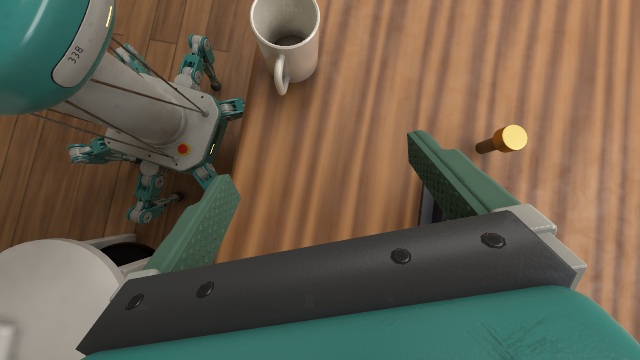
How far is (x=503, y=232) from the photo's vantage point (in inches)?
2.21

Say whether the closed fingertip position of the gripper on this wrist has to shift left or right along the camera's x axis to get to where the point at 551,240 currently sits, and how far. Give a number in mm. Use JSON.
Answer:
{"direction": "right", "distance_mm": 64}

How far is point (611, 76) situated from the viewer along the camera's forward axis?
414 millimetres

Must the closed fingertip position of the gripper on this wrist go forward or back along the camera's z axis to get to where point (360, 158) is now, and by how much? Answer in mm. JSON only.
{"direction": "forward", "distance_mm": 240}

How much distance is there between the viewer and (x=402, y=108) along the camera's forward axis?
0.402m

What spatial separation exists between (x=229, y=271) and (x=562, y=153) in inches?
21.40

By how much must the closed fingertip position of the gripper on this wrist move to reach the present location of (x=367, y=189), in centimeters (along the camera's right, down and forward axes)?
(7.7, 2.3, 23.6)

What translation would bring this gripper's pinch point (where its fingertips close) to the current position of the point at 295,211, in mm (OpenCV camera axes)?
(-37, 57, 231)

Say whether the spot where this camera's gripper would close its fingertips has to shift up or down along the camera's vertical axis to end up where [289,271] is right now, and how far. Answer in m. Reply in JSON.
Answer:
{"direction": "down", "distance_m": 0.031}

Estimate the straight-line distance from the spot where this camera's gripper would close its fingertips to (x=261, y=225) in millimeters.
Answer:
257

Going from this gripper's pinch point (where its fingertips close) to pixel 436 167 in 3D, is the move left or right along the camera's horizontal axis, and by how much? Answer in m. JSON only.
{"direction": "right", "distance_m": 0.052}

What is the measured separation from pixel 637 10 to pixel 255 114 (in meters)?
0.689

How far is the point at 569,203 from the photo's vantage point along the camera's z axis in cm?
39.2

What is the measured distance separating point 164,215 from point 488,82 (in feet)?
4.109

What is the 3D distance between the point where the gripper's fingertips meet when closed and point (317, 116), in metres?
0.264

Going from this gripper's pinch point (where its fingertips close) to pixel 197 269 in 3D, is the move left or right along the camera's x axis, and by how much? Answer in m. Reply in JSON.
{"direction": "left", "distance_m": 0.034}

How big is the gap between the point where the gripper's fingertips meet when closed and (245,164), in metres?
0.264

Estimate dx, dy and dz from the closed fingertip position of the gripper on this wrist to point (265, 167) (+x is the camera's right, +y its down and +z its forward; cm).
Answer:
(-8.6, -1.2, 23.6)

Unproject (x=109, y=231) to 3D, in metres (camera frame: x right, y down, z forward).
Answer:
(-0.947, 0.232, 1.093)

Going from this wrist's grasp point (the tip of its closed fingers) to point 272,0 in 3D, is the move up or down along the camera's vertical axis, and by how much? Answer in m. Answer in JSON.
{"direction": "up", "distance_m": 0.236}
